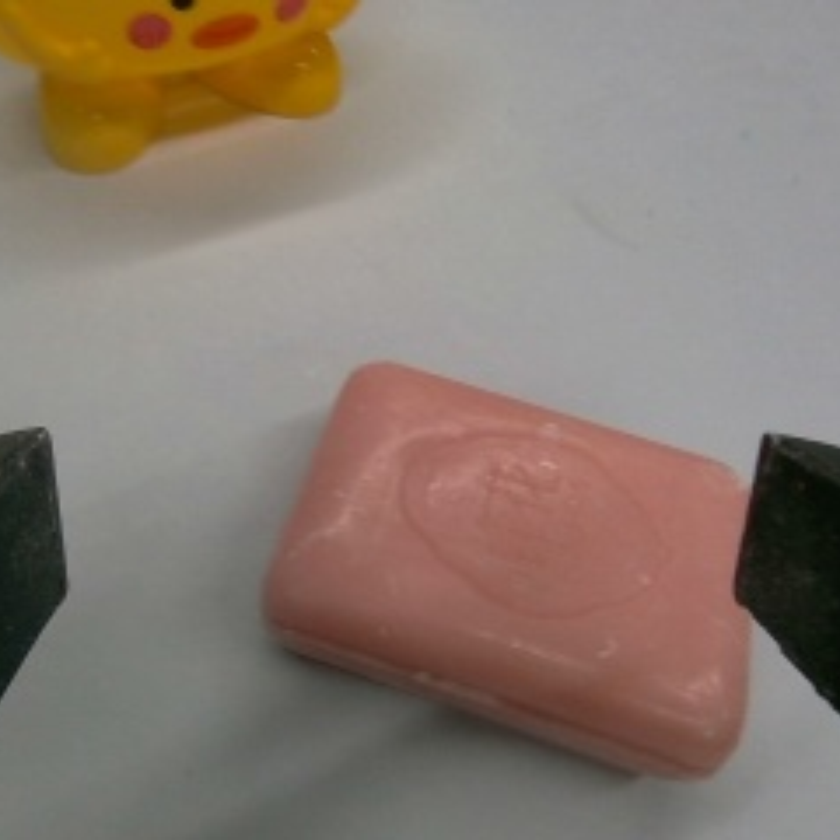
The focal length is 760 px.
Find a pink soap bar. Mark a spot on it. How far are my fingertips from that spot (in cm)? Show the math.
Where the fingertips would meet: pixel (390, 470), depth ≈ 11.4 cm
Pink soap bar: pixel (509, 554), depth ≈ 12.3 cm
Ahead = object depth - fingertip depth = 12.3 - 11.4 = 0.9 cm
Right of the fingertips ≈ 2.0 cm
Down from the fingertips ≈ 1.4 cm
Distance = sqrt(ahead^2 + right^2 + down^2) = sqrt(0.9^2 + 2.0^2 + 1.4^2) = 2.6 cm
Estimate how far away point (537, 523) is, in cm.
12.6
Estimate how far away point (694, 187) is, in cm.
21.9
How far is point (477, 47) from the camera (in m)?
0.250
